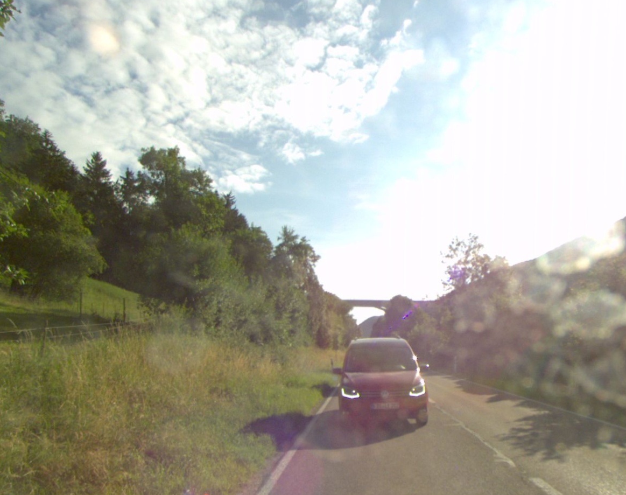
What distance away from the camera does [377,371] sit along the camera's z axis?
449 inches

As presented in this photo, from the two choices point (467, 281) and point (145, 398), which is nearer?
point (145, 398)

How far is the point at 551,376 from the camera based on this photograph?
20652 mm

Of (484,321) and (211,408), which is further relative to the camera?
(484,321)

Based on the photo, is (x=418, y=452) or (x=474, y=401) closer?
(x=418, y=452)

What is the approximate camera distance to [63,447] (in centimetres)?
658

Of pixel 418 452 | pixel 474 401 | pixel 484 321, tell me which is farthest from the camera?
pixel 484 321

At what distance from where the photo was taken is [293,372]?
69.6ft

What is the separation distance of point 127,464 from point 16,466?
4.52ft

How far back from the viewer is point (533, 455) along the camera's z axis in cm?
649

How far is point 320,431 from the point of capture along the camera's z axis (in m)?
9.57

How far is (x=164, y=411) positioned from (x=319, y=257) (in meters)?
48.2

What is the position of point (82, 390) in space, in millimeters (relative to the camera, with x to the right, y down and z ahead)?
(-3729, 2338, 8071)

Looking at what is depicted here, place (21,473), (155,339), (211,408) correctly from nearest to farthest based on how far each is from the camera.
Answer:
(21,473) < (211,408) < (155,339)

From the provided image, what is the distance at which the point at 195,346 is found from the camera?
16602 mm

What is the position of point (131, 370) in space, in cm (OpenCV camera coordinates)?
(-361, 248, 993)

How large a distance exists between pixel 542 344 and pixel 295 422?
16.7 metres

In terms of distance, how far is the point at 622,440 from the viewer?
24.6ft

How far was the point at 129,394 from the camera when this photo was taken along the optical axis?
922cm

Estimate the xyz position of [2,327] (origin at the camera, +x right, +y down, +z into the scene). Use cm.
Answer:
(-993, 269, 1672)

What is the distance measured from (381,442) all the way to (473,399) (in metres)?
7.06

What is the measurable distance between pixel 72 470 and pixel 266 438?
11.7 feet

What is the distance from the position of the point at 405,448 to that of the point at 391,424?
2.49m
